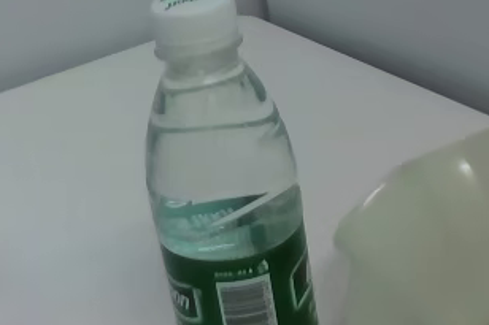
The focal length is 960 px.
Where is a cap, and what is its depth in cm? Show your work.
Position in the image: (192, 18)
Endpoints: (155, 27), (237, 14)
Span in pixels = √((237 - 155)² + (27 - 14)²) = 83 px
Physical span ≈ 3.0 cm
Distance = focal length · physical span / span in pixels = 960 · 3.0 / 83 = 34.7 cm
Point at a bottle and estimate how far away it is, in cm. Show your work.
Position in the image: (221, 168)
Endpoints: (152, 215), (299, 188)
Span in pixels = √((299 - 152)² + (215 - 188)²) = 149 px
Physical span ≈ 5.8 cm
Distance = focal length · physical span / span in pixels = 960 · 5.8 / 149 = 37.4 cm
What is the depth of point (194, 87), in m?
0.358
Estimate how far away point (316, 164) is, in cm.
59.0
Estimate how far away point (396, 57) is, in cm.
71.2
